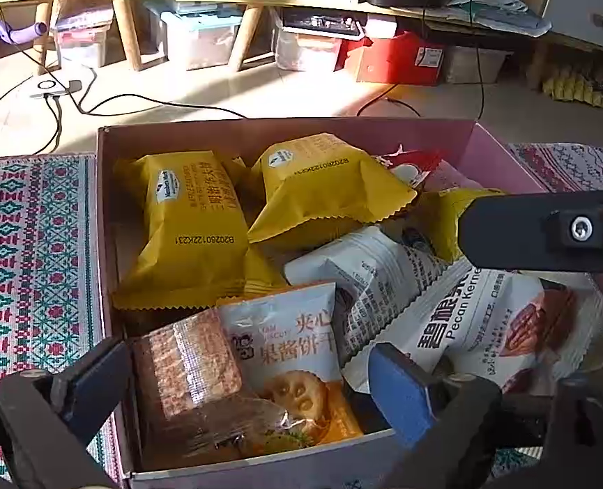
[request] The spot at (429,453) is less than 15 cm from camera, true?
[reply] Yes.
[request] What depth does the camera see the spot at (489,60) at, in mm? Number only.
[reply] 1274
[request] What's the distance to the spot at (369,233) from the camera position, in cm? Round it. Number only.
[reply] 21
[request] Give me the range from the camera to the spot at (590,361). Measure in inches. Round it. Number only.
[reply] 7
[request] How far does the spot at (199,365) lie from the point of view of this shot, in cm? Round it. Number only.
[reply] 17
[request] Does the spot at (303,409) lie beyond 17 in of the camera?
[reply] No.
